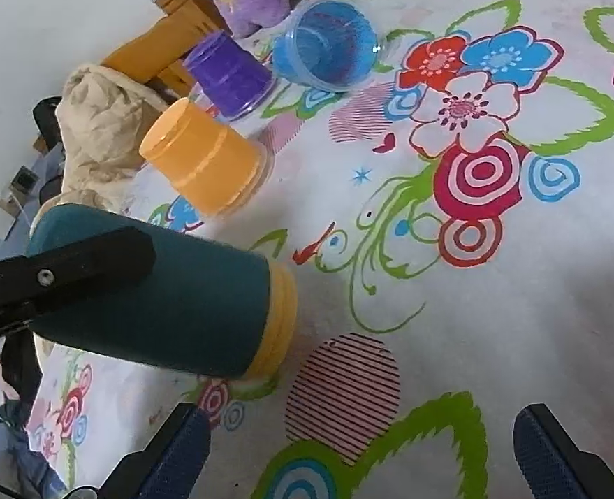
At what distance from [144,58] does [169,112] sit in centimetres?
62.7

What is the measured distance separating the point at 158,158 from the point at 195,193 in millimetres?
38

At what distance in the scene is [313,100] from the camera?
339mm

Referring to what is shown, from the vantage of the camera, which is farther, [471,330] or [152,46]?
[152,46]

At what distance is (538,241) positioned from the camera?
158 mm

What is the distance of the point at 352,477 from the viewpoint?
153mm

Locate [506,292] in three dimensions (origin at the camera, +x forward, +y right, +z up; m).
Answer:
(0.156, 0.078, -0.016)

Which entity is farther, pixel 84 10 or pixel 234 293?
pixel 84 10

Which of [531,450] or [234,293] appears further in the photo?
[234,293]

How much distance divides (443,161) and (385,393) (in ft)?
0.405

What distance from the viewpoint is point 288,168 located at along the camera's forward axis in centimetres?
30.6

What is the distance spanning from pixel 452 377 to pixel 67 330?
0.473 feet

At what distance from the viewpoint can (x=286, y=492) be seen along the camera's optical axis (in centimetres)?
16.7

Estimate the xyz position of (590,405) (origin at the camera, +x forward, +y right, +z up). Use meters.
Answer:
(0.112, 0.093, -0.050)

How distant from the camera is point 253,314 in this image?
0.165m

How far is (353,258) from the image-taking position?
21.8cm

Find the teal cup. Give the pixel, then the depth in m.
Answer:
[176, 305], 0.149 m

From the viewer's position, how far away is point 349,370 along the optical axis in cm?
18.2
